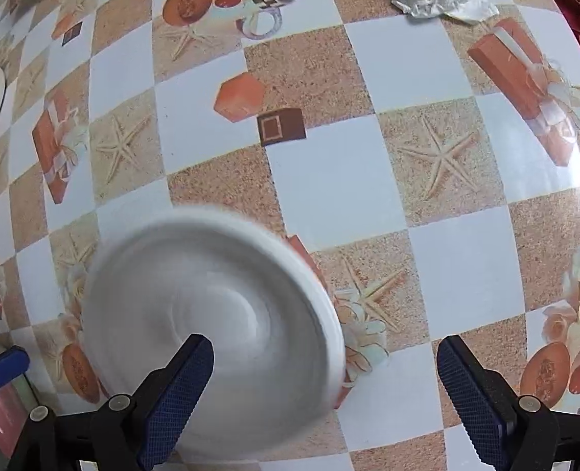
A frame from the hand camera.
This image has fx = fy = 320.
The camera is separated from the spot at (320, 37) by 16.6 cm.
Judging by eye, the spot at (188, 61) is 18.0 cm from the camera.
From where the picture was taken, the spot at (524, 209) is about 14.5 cm away.
Along the camera's viewing axis, the spot at (225, 164) is 17.6 cm out.
